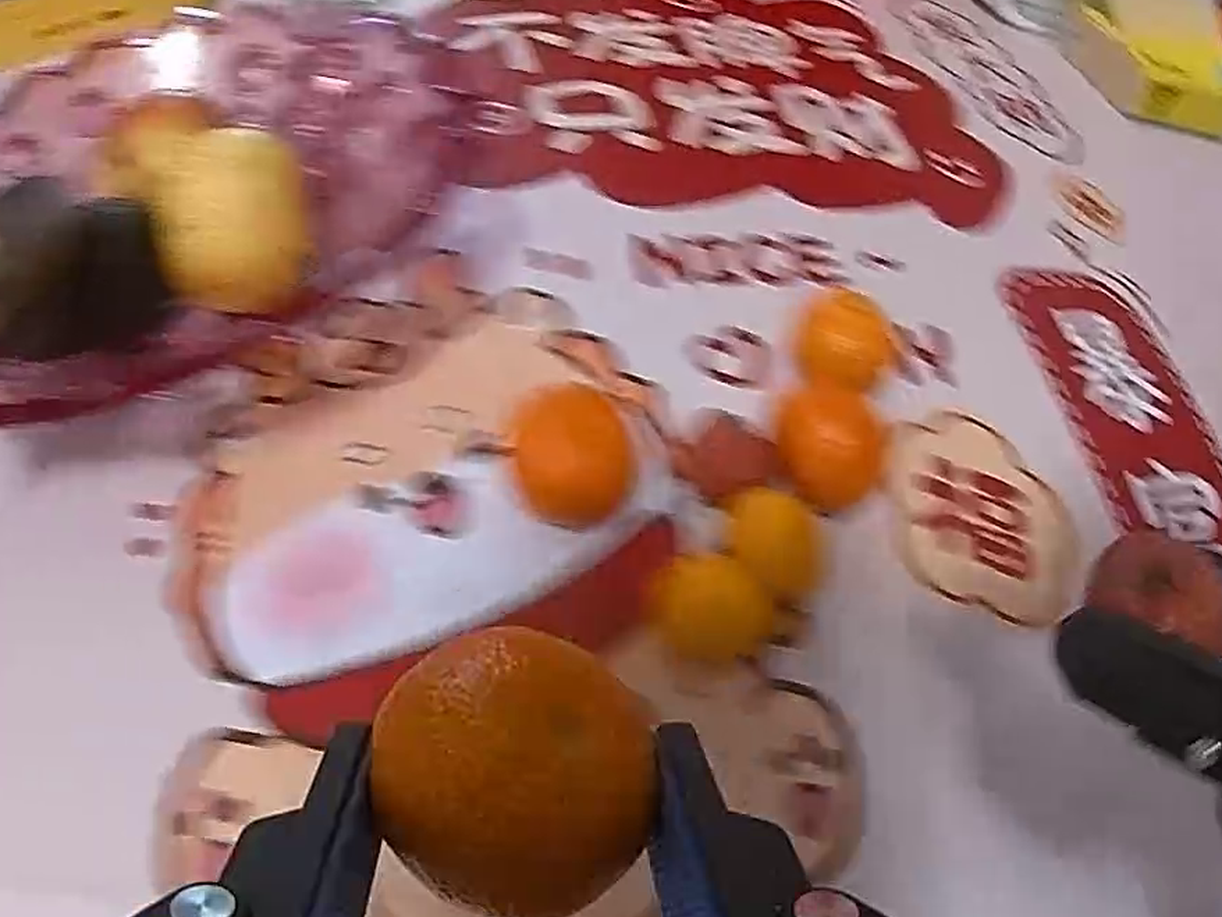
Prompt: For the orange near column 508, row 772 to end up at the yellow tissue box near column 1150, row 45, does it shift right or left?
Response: Right

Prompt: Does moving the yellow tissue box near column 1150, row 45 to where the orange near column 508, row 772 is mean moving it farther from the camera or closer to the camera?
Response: Closer

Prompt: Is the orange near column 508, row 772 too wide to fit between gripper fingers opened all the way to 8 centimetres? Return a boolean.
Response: False

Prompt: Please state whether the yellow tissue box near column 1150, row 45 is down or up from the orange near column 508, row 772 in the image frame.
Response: Up

